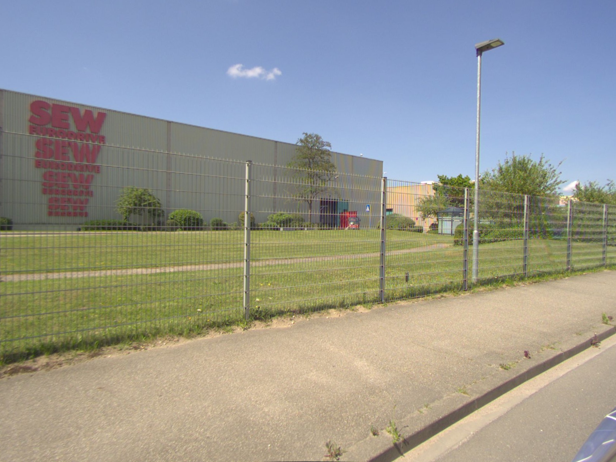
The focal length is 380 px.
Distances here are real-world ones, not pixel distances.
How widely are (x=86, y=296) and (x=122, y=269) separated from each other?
167 inches

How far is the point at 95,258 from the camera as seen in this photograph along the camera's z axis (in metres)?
11.2

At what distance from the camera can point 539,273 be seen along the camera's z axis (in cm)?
956

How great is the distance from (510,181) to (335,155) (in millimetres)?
41746

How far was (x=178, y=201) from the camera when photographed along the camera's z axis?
147 ft

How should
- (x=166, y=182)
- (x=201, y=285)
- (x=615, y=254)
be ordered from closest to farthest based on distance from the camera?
1. (x=201, y=285)
2. (x=615, y=254)
3. (x=166, y=182)

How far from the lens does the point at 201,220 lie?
144 feet

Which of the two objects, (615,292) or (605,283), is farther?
(605,283)

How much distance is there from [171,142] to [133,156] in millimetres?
4557

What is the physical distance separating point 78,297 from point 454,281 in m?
6.70

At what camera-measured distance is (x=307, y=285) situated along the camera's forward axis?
7.27m

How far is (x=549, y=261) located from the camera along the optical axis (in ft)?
39.7

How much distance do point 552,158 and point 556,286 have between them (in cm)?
1554

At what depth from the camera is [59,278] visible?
7395mm

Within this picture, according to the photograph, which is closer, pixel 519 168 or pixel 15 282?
pixel 15 282

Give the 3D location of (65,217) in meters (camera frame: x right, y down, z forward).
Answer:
(-23.77, -1.25, 37.72)

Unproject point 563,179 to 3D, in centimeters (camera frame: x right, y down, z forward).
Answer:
(1471, -282, 2185)

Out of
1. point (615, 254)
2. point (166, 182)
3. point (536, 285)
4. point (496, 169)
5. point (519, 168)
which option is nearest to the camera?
point (536, 285)

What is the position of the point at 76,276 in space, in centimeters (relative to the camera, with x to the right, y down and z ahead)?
(-451, 86, 749)

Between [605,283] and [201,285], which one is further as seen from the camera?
[605,283]

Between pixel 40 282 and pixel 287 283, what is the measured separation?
4309 mm

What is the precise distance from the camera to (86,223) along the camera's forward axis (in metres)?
36.2

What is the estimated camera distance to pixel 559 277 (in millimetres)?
9618
